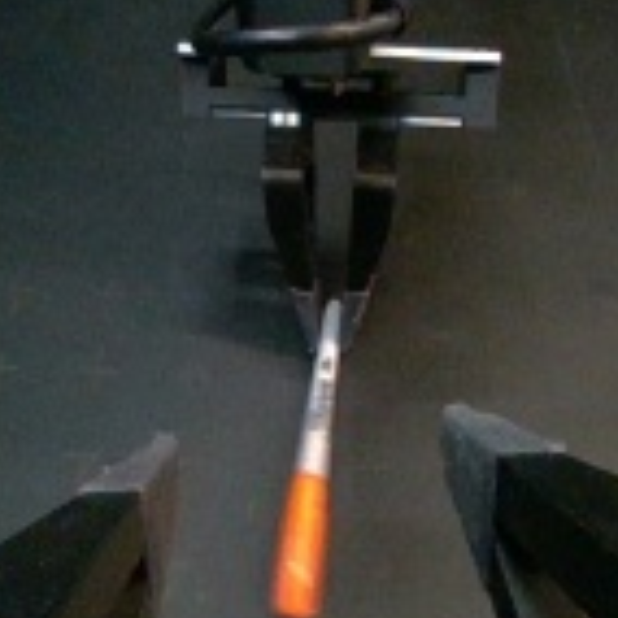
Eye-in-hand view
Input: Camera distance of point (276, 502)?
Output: Around 33.4 centimetres.
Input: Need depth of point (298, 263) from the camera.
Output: Around 34.6 centimetres.
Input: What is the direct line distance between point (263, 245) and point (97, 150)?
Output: Around 12.9 centimetres.
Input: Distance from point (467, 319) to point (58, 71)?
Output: Around 31.9 centimetres.
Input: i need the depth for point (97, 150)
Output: Around 45.5 centimetres.
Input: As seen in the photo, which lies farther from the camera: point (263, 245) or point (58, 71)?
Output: Point (58, 71).
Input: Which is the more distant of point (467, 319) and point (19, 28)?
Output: Point (19, 28).
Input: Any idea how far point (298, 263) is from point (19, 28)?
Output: Around 31.0 centimetres.
